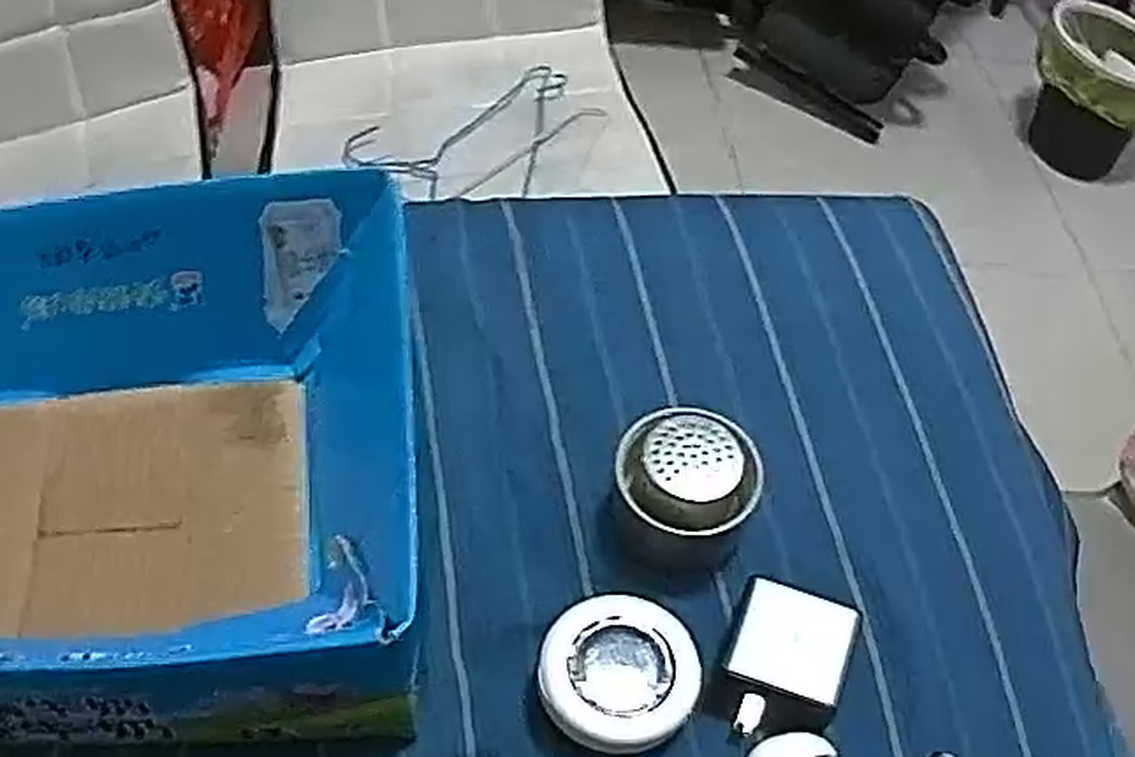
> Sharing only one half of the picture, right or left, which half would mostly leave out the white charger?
left
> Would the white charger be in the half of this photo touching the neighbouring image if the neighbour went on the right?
yes
